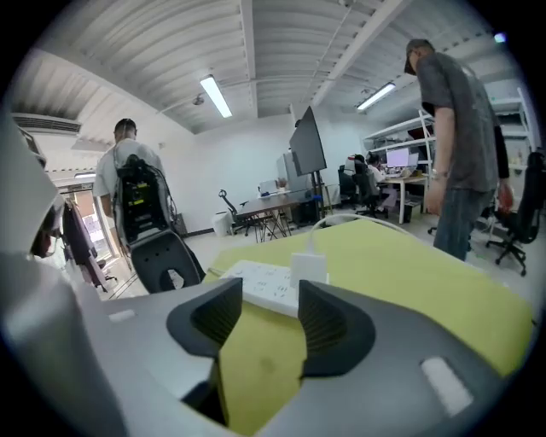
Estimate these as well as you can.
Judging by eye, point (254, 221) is 3.15 meters from the camera.
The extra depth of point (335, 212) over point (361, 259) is 2.67 meters.
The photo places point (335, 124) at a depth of 2.83 meters.
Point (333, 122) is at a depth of 2.82 meters.
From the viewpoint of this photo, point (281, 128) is 2.89 meters away.
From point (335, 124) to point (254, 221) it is 3.41 meters.
